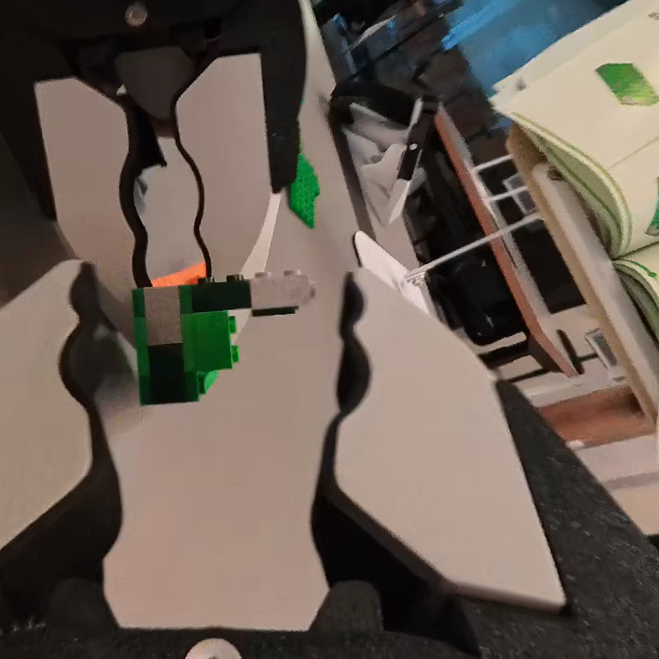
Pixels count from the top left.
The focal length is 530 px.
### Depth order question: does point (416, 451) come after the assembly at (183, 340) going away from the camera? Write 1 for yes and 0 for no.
0

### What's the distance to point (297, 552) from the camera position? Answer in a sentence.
In this image, the depth of point (297, 552) is roughly 9.7 inches.

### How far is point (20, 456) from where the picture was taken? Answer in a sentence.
The camera sees point (20, 456) at a depth of 2.7 inches.

